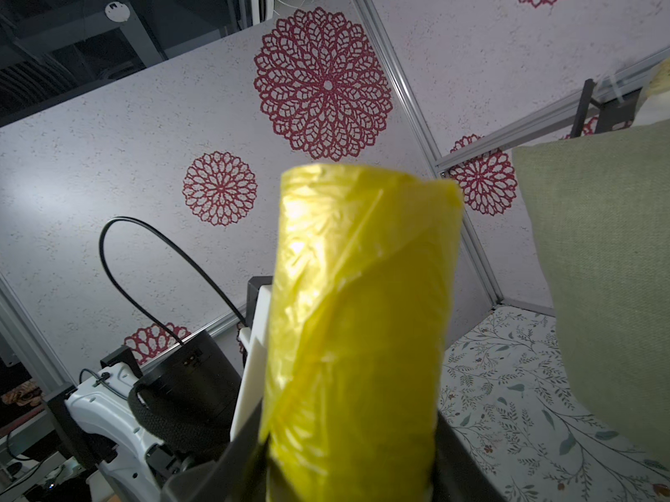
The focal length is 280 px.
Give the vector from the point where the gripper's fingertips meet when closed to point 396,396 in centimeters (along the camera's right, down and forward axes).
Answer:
(1.0, -1.9, -3.5)

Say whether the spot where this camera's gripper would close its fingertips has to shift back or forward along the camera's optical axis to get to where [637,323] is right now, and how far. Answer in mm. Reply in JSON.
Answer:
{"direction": "forward", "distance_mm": 182}

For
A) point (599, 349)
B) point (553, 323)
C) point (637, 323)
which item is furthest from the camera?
point (553, 323)

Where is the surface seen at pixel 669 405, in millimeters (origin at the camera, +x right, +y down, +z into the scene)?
(336, 145, 273)

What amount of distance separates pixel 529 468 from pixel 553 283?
27.0 centimetres

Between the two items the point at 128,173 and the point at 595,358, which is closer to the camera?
the point at 595,358

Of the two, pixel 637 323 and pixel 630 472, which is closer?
pixel 637 323

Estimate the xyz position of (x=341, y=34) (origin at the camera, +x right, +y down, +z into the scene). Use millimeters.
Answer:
(19, -552, 756)

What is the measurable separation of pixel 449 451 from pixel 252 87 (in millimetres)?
809

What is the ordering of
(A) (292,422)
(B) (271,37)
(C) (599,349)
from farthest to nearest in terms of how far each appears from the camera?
1. (B) (271,37)
2. (C) (599,349)
3. (A) (292,422)

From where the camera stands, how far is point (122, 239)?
654 mm

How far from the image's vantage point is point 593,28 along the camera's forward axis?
39.5 cm

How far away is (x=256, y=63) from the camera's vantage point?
2.327 feet

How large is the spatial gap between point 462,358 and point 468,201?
1.317ft

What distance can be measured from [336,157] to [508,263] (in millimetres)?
546

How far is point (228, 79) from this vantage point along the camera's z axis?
2.283 feet

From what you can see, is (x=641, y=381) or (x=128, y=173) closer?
(x=641, y=381)

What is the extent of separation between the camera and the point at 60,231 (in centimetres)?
62.7

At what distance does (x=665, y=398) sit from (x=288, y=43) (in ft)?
2.979

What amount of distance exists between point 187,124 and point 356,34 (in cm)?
50.3

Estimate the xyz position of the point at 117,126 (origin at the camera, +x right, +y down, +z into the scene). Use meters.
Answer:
(-0.489, -0.262, 0.644)

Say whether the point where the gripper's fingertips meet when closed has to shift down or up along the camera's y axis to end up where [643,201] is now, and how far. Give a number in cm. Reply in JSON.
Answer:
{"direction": "up", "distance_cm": 9.3}

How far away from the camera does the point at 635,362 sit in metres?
0.291

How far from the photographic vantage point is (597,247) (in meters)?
0.295

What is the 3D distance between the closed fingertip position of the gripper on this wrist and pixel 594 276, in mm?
357

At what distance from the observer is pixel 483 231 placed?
793mm

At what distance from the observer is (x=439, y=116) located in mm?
729
